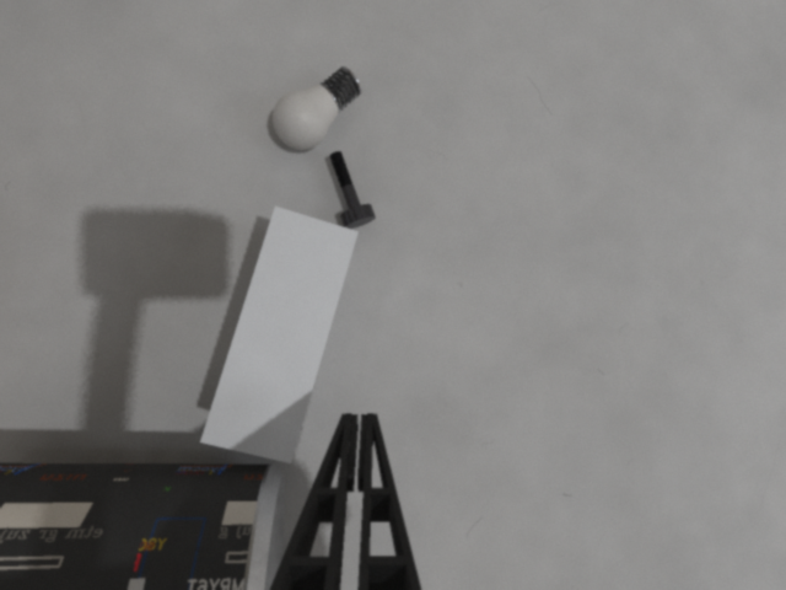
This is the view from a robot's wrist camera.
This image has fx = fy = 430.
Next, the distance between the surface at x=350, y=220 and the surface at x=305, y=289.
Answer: 46 mm
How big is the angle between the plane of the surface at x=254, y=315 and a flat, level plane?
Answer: 0 deg
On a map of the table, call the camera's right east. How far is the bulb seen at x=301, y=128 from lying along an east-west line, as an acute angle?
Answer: 43 deg
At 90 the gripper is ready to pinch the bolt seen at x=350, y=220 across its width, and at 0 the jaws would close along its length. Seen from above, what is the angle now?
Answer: 70 deg
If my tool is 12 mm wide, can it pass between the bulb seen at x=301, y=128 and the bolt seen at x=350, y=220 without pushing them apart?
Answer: no
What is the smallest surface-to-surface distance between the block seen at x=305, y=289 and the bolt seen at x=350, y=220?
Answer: 8 mm
